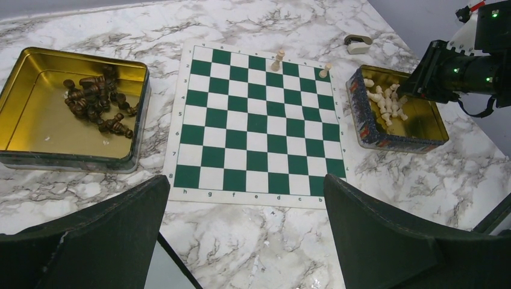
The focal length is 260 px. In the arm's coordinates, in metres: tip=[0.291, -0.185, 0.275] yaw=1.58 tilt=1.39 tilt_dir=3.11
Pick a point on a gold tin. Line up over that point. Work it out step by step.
Gold tin: at (50, 141)
Where the gripper would land: (207, 248)
Offset right in the picture ≈ -0.239 m
Offset up in the picture ≈ 0.136 m
Picture right, in the arm's axes = (cos(yaw), sin(yaw)) = (cos(1.58), sin(1.58)) = (-0.009, 1.000)
Picture up, in the arm's axes = (-sin(yaw), cos(yaw)) = (-1.000, -0.009)
Move = offset right × picture right + offset up × picture up = -0.239 × (-0.009, 1.000) + 0.136 × (-1.000, -0.009) = (-0.134, -0.240) m
Target = tip + move = (0.291, -0.185) + (-0.134, -0.240) = (0.157, -0.425) m
Distance to move = √((-0.134)² + (-0.240)²) = 0.275 m
Lined up before moving (within 0.02 m)? 0.275 ≥ 0.02, so no
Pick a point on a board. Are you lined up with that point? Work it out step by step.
Board: at (256, 133)
Where the gripper would land: (207, 248)
Offset right in the picture ≈ 0.069 m
Offset up in the picture ≈ 0.194 m
Picture right, in the arm's axes = (cos(yaw), sin(yaw)) = (cos(1.58), sin(1.58)) = (-0.009, 1.000)
Picture up, in the arm's axes = (-sin(yaw), cos(yaw)) = (-1.000, -0.009)
Move = offset right × picture right + offset up × picture up = 0.069 × (-0.009, 1.000) + 0.194 × (-1.000, -0.009) = (-0.195, 0.067) m
Target = tip + move = (0.291, -0.185) + (-0.195, 0.067) = (0.096, -0.118) m
Distance to move = √((-0.195)² + 0.067²) = 0.206 m
Lined up (within 0.02 m)? 0.206 ≥ 0.02, so no
